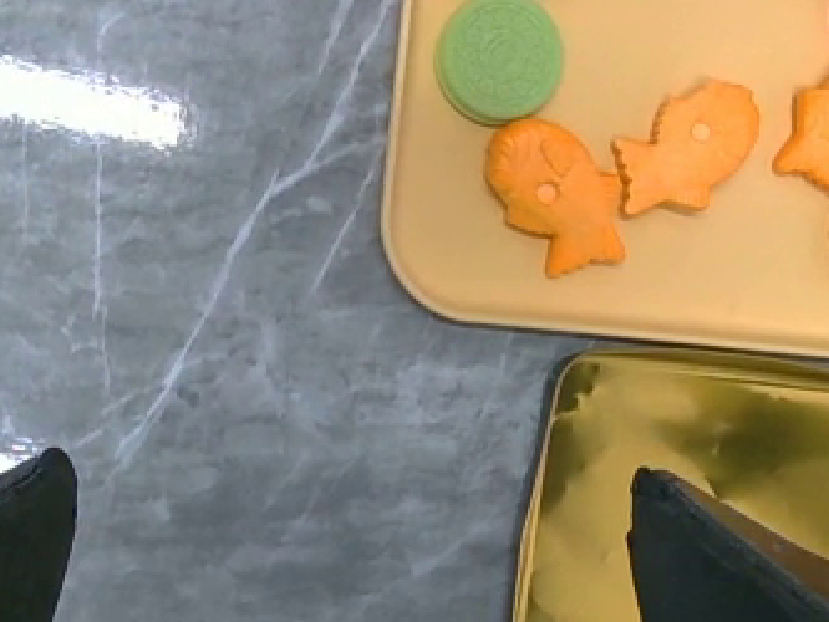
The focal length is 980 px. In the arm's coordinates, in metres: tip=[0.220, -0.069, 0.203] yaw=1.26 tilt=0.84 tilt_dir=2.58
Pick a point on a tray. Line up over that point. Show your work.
Tray: at (675, 3)
Spot straight below the gripper: (224, 379)
Error right in the picture ≈ 0.164 m
Error up in the picture ≈ 0.138 m
Picture right, in the arm's axes = (cos(yaw), sin(yaw)) = (cos(1.26), sin(1.26)) = (0.306, 0.952)
Picture up, in the arm's axes = (-sin(yaw), cos(yaw)) = (-0.952, 0.306)
Move = error right × picture right + error up × picture up = 0.164 × (0.306, 0.952) + 0.138 × (-0.952, 0.306) = (-0.081, 0.198) m
Target = tip + move = (0.220, -0.069) + (-0.081, 0.198) = (0.139, 0.129) m
Distance to move = √((-0.081)² + 0.198²) = 0.214 m
Already lined up (within 0.02 m)? 0.214 ≥ 0.02, so no
